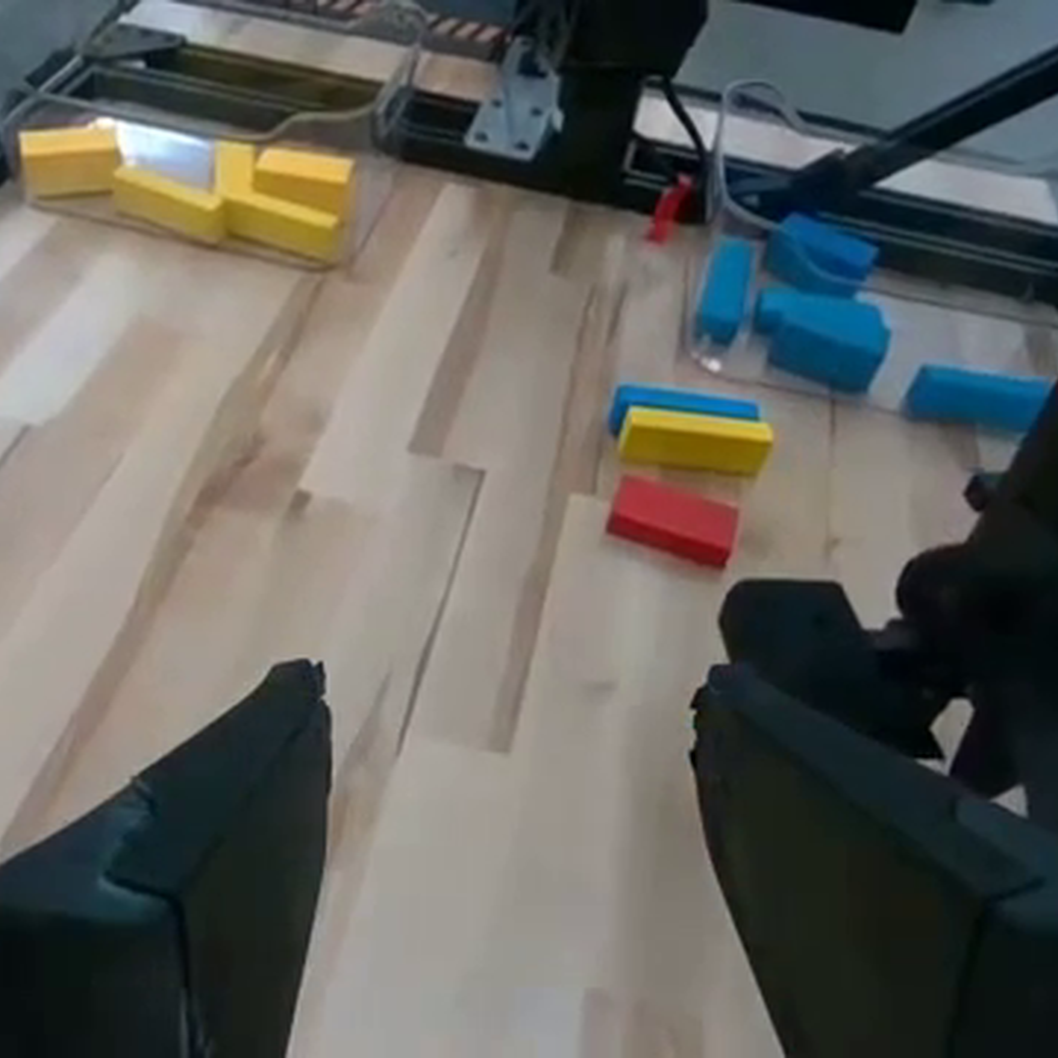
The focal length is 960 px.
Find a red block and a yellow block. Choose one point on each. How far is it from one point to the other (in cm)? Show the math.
Red block: at (665, 515), depth ≈ 46.6 cm
Yellow block: at (671, 439), depth ≈ 49.7 cm
Gap across the image ≈ 4.2 cm
Depth gap = 49.7 - 46.6 = 3.1 cm
Total distance = sqrt(gap across the image^2 + depth gap^2) = sqrt(4.2^2 + 3.1^2) = 5.2 cm
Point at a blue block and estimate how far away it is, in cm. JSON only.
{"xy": [959, 395], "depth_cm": 53.7}
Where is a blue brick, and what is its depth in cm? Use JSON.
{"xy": [730, 268], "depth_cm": 59.3}
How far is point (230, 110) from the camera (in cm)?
69.2
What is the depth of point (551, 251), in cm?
62.8
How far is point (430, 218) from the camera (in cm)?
63.9
